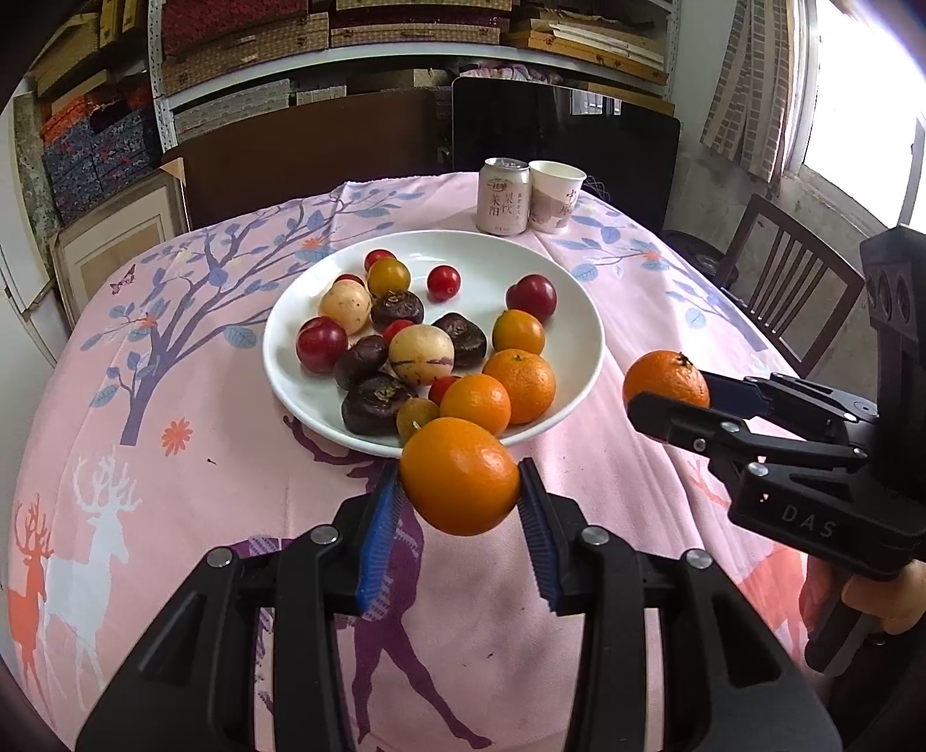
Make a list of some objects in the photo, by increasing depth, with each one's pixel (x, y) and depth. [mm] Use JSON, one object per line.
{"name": "dark brown water chestnut", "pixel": [371, 406], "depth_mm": 199}
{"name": "red cherry tomato", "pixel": [438, 389], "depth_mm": 206}
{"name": "dark brown water chestnut", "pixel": [369, 353], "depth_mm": 214}
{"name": "red cherry tomato", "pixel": [320, 341], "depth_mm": 223}
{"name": "dark brown water chestnut", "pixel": [470, 343], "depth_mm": 241}
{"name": "dark brown water chestnut", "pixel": [392, 307], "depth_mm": 264}
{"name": "red cherry tomato", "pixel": [534, 294], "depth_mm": 264}
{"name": "red cherry tomato", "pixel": [443, 283], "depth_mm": 292}
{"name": "white plate", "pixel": [487, 265], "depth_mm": 336}
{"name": "paper cup", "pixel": [555, 187], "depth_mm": 367}

